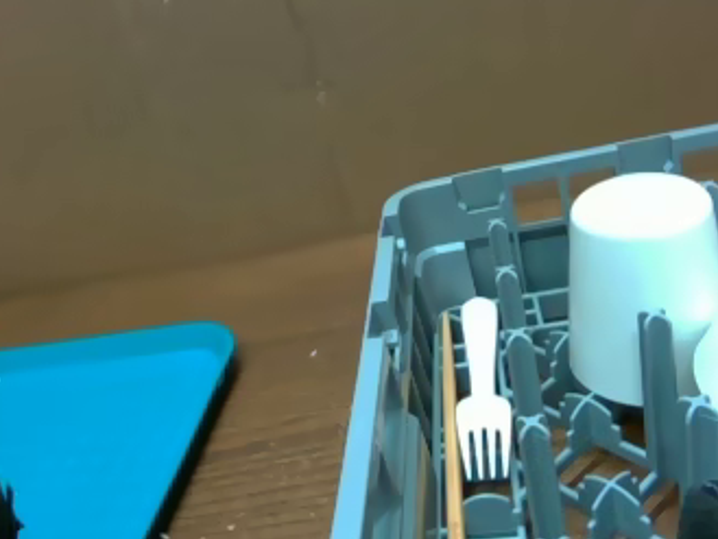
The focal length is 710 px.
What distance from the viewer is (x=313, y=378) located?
45.8cm

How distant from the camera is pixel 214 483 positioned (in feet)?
1.287

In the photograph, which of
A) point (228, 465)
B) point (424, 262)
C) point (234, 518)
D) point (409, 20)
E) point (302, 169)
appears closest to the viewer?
point (234, 518)

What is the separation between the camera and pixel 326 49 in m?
0.570

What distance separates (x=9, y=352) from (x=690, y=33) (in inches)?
22.99

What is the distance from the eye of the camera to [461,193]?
1.429 ft

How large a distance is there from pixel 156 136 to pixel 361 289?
9.36 inches

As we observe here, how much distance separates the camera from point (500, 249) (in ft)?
1.248

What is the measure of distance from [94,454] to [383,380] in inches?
9.97

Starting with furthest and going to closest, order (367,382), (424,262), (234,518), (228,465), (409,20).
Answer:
1. (409,20)
2. (424,262)
3. (228,465)
4. (234,518)
5. (367,382)

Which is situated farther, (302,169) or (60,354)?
(302,169)

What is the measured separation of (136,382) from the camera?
50.7cm

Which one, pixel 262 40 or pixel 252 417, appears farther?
pixel 262 40

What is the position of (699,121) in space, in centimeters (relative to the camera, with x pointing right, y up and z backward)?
(26.9, 11.7, -55.9)

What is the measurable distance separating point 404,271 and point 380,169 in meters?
0.242

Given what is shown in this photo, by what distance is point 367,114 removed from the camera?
592 mm

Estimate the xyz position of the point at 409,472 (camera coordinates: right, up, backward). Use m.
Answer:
(0.020, -0.080, -0.283)

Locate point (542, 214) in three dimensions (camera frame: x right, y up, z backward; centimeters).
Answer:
(11.5, 3.4, -44.5)

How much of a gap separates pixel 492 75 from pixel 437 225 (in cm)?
18.7

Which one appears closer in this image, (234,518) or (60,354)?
(234,518)

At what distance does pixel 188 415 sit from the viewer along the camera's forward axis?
45.3cm

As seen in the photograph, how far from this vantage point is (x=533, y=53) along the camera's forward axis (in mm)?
551

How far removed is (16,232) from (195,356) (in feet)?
0.989
